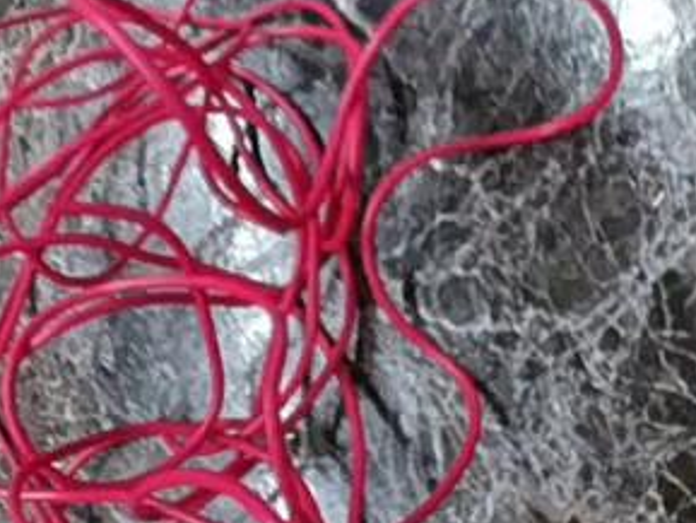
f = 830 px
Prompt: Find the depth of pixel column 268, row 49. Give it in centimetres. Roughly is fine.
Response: Approx. 15 cm.

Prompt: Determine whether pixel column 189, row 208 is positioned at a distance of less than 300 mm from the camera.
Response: Yes.

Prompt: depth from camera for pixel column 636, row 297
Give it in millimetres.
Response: Approx. 119 mm.

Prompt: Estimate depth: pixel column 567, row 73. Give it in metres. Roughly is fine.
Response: Approx. 0.13 m.

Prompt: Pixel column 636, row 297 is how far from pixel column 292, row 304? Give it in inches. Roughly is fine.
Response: Approx. 2 in.

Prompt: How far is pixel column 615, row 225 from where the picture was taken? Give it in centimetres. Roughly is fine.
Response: Approx. 12 cm.

